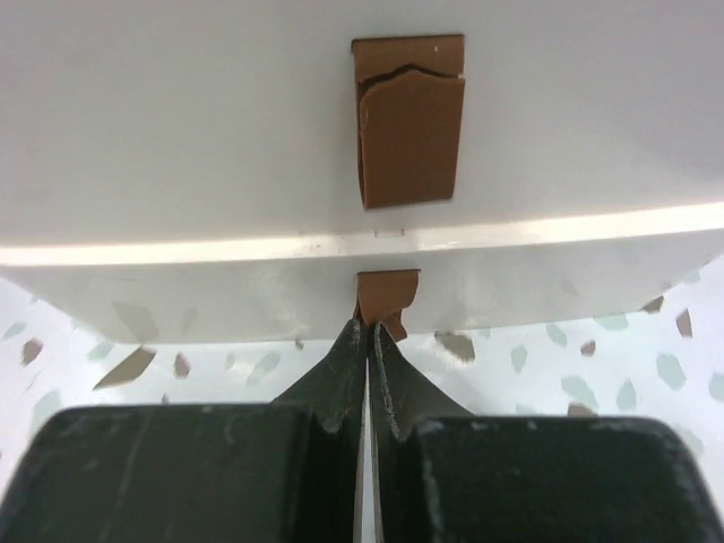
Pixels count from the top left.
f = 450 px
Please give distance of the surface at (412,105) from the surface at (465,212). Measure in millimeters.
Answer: Approximately 40 millimeters
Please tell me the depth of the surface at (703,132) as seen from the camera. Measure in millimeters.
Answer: Approximately 94 millimeters
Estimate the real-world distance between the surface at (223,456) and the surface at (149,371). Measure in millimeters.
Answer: Approximately 182 millimeters
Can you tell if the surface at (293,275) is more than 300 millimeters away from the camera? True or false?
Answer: False
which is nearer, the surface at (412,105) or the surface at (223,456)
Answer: The surface at (223,456)
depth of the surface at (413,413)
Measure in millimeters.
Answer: Approximately 77 millimeters
